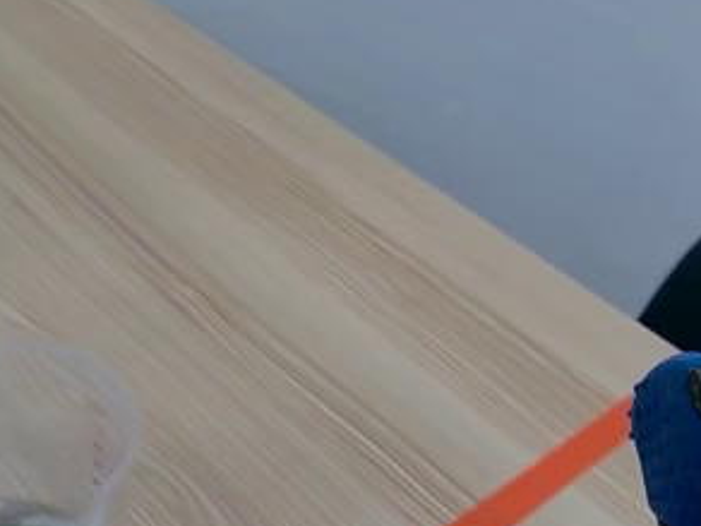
> So is the spot at pixel (430,56) further from the camera than 59 inches, would you say? True or false?
false
> Which is the more distant of the spot at pixel (524,419) and the spot at pixel (385,123)?
As for the spot at pixel (524,419) and the spot at pixel (385,123), the farther away is the spot at pixel (385,123).
> Depth reading at the spot at pixel (75,164)? Report lengths in inches.
The spot at pixel (75,164) appears at a camera distance of 25.0 inches.
> Work out how far the spot at pixel (44,222) is from the camera's viewpoint. Report lengths in inches.
The spot at pixel (44,222) lies at roughly 22.8 inches from the camera.
